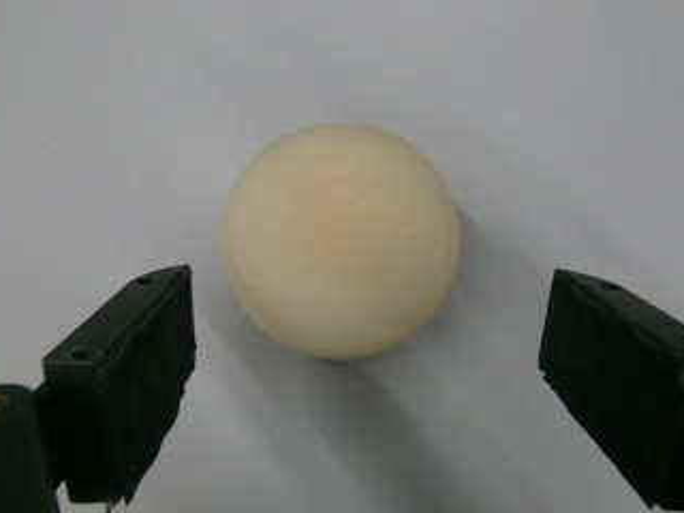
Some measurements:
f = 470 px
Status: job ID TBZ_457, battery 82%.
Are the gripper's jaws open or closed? They are open.
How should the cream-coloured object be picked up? Grip it gently around its widest part, since it looks smooth and could roll or slip.
Quick one: depth of the spot at pixel 601,390, in cm? Leave out the unit. 8.1
The spot at pixel 362,73 closer than the spot seen at 340,236? True or false? False.
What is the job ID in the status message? TBZ_457
In terms of distance from the camera, does the spot at pixel 454,368 exceed the spot at pixel 646,146? True or false? False.
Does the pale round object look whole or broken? It looks whole, with no visible breaks.
